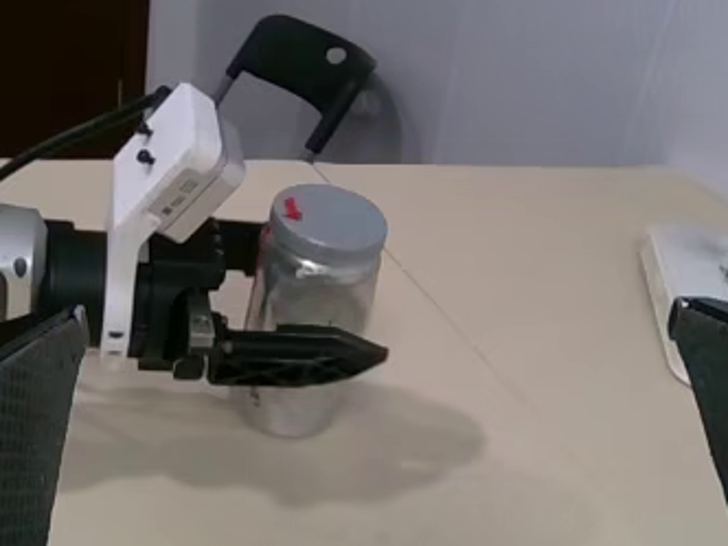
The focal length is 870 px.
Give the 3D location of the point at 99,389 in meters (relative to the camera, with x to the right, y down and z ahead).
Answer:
(-0.131, 0.057, 0.418)

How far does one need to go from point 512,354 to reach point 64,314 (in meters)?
0.446

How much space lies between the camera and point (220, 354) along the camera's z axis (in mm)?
333

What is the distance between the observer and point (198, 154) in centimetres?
29.7

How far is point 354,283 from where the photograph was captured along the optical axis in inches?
15.18

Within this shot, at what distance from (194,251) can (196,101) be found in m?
0.059

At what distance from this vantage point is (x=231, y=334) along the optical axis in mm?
341

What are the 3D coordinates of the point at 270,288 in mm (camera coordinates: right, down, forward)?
(-42, 6, 383)

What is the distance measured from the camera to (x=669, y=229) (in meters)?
0.697

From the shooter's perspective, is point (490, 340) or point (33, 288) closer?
point (33, 288)

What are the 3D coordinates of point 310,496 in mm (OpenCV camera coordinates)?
(-25, 98, 380)

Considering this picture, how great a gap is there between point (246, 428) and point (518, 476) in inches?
5.22

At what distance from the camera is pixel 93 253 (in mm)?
325

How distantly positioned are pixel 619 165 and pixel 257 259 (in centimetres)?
72.1

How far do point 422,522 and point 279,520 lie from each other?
0.063 meters

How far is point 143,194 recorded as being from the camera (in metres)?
0.306

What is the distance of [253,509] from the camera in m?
0.366

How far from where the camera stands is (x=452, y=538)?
0.375m

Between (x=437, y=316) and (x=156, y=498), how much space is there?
241 millimetres
